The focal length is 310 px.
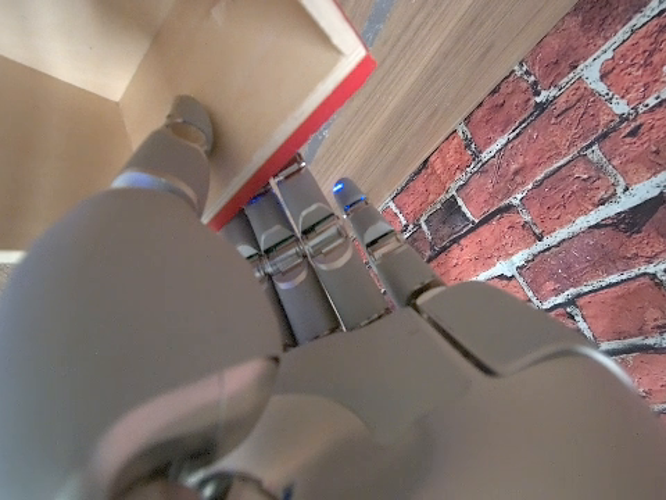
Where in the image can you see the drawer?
[211, 70]

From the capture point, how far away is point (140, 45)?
0.546ft

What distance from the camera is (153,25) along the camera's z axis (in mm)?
161

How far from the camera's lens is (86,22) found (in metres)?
0.148

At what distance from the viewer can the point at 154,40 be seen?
16.5cm

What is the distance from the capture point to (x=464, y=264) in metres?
0.552

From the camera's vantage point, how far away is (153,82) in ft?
0.551

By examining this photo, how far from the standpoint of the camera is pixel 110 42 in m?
0.160
